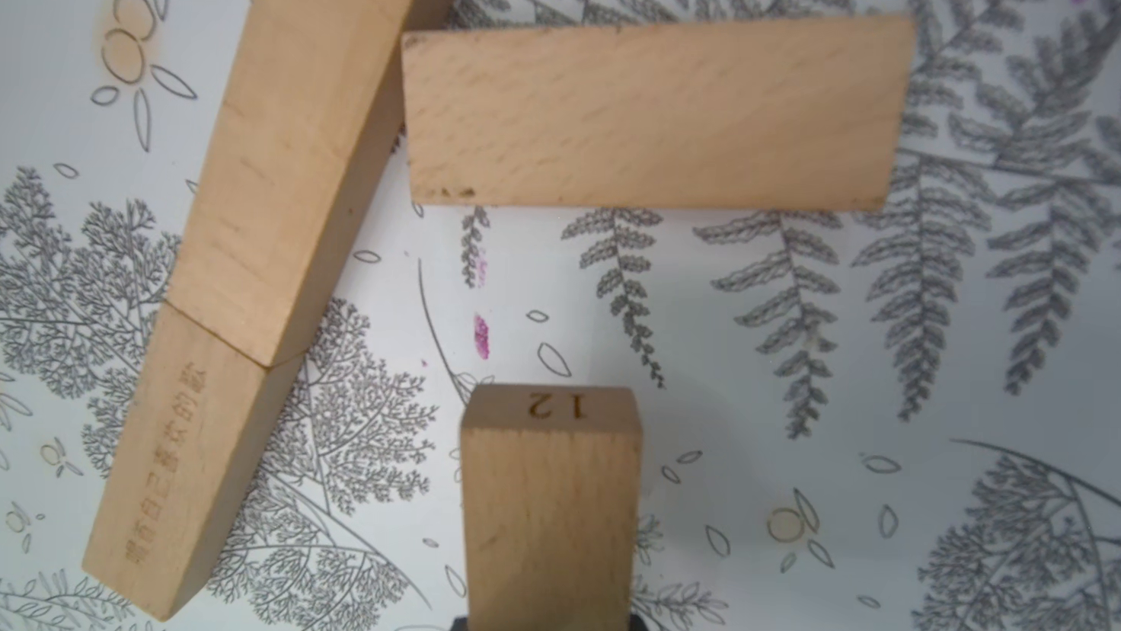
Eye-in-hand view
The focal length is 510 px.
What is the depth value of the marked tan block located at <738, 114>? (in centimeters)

I'd say 7.7cm.

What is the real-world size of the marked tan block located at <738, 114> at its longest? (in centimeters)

It's 7.5cm long.

